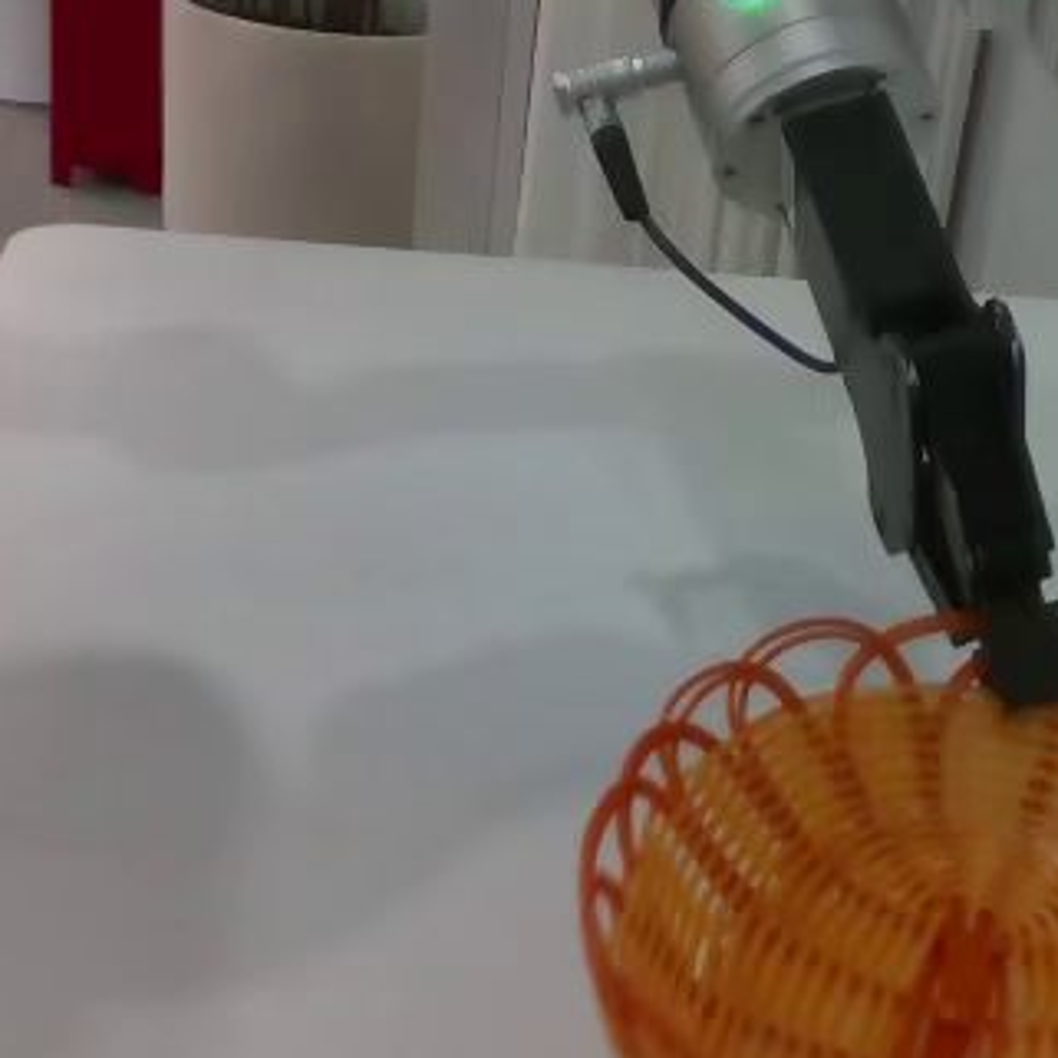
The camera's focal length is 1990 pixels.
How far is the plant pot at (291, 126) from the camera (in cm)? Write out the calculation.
True size ≈ 28.5 cm
Edges: (164, 101), (421, 118)
Apparent size = sqrt((421 - 164)^2 + (118 - 101)^2) = 258 px
Distance from the camera = focal length * true size / apparent size = 1990 * 28.5 / 258 = 219.8 cm
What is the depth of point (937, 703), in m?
0.437
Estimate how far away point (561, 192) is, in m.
1.958
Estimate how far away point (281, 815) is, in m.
0.462
